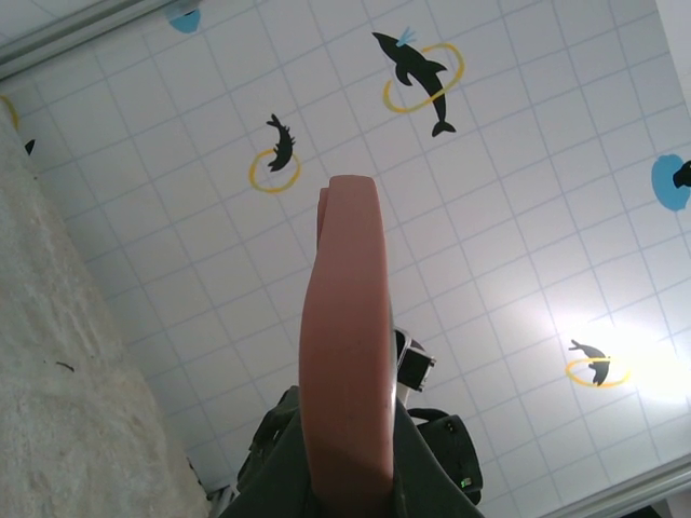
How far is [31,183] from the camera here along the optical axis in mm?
549

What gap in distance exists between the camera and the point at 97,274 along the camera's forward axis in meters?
0.659

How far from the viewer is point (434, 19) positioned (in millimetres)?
636

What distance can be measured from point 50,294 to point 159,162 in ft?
0.818

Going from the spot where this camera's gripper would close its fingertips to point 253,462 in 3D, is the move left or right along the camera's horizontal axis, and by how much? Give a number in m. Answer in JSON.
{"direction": "left", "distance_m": 0.043}

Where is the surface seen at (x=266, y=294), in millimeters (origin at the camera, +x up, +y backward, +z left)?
(-53, -676, 125)

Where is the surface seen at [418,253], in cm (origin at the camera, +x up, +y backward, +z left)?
(1.3, -68.0, -11.9)

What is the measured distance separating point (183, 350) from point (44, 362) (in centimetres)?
24.6

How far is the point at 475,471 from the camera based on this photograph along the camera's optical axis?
1.000 feet

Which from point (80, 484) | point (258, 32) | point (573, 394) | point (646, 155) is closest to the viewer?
point (80, 484)

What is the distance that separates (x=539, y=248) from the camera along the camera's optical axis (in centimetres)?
68.9

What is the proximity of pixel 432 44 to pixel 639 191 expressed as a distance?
16.23 inches

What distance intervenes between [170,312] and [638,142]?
2.624 feet

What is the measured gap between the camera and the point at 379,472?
5.8 cm

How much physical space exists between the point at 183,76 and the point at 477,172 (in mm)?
475

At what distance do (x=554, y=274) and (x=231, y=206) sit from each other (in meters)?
0.534

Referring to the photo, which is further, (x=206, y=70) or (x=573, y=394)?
(x=573, y=394)

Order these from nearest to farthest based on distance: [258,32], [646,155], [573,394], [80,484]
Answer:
1. [80,484]
2. [258,32]
3. [646,155]
4. [573,394]

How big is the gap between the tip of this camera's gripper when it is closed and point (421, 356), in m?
0.182

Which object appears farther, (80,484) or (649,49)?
(649,49)

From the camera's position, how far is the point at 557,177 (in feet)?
2.215

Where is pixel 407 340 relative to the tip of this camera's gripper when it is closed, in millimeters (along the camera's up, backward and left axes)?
(-17, -171, -38)

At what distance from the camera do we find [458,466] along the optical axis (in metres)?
0.304

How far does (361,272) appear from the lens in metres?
0.064

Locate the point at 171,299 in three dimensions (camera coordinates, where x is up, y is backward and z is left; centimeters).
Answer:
(-6.1, -67.0, 27.5)

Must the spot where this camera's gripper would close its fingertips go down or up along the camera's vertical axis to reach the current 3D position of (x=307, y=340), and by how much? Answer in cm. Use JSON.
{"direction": "up", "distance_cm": 2.2}
